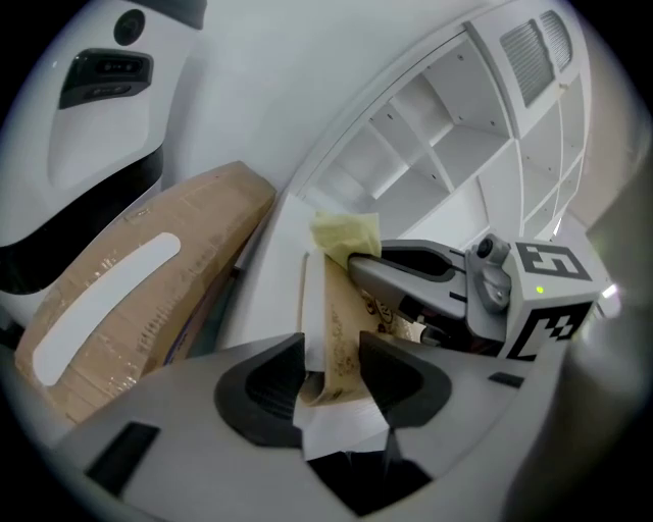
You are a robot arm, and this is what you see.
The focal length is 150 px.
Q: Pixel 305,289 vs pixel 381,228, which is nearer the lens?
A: pixel 305,289
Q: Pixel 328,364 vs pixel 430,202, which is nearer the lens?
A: pixel 328,364
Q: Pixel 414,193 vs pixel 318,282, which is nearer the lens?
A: pixel 318,282
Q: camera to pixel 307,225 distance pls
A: 25.0 cm
